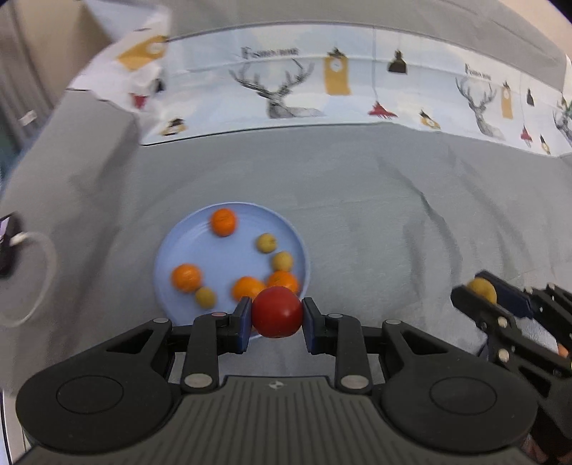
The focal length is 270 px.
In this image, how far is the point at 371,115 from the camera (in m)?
0.544

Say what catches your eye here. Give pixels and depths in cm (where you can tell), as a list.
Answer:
- red round fruit (277,312): 13.2 cm
- light blue plate (178,246): 34.9 cm
- white cable (51,258)

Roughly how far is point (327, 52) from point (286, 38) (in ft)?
0.336

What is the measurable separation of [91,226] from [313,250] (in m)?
0.310

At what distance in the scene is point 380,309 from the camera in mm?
319

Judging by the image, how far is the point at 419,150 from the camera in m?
0.487

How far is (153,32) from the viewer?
0.376 metres

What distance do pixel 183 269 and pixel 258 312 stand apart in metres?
0.200

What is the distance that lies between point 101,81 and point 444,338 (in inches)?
27.87

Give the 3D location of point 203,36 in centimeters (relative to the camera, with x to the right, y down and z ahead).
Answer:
(-16.5, -44.6, 44.3)

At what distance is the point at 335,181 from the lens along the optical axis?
437 mm

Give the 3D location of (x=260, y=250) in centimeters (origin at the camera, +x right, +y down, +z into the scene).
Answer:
(-2.4, 1.5, 35.3)

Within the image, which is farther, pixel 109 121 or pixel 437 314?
pixel 109 121

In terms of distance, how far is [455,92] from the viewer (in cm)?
54.8

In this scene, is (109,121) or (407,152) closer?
(109,121)

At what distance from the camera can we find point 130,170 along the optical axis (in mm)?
416

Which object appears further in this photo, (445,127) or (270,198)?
(445,127)

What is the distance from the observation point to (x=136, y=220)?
38.3cm
